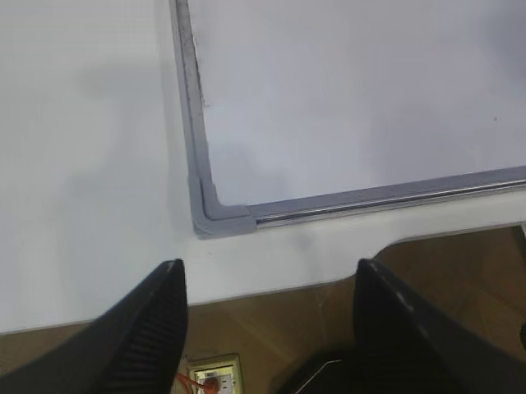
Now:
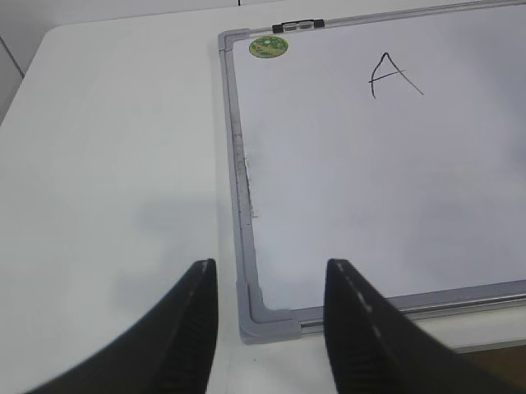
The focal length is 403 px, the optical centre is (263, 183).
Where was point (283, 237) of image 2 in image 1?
[238, 129]
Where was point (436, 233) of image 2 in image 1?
[397, 125]
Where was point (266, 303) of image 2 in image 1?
[220, 199]
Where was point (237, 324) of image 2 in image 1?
[190, 220]
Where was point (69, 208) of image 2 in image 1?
out of view
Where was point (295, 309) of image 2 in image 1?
[250, 205]
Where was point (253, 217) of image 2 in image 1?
[204, 106]
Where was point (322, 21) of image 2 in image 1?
out of view
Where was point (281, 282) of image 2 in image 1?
[236, 178]
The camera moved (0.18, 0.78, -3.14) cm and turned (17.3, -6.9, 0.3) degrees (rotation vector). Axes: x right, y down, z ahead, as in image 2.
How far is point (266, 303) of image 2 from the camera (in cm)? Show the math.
In image 1: (220, 199)
Lens distortion: small
With the camera's turn undone = (220, 199) rotated by (-17.3, 6.9, -0.3) degrees = (268, 326)
Parallax in y = 326 - 303 = 23 px
Pixels from centre = 326 - 183 = 143 px
Depth = (focal length * move down - pixels from centre * move ahead) / parallax = (403 * 0.78 - 143 * (-3.14)) / 23 = (314.34 - (-449.02)) / 23 = 763.36 / 23 = 33.2 cm
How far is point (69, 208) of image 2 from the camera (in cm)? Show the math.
In image 1: out of view, so can't triangulate
Depth ~ 41.7 cm
